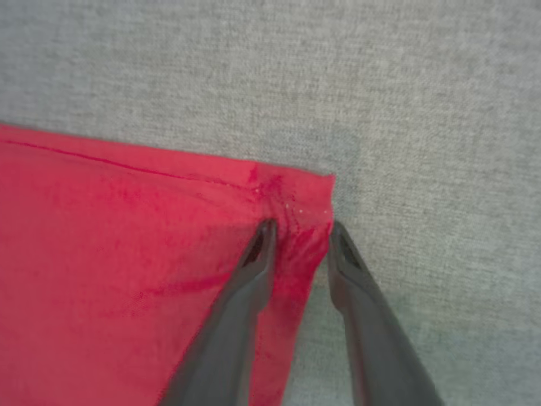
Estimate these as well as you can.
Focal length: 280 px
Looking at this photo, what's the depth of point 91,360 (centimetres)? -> 11.8
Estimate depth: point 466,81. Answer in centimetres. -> 7.8
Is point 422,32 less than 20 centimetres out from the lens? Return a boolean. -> true
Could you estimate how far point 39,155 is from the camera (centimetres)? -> 10.1
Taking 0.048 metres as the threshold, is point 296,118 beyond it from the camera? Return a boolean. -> true
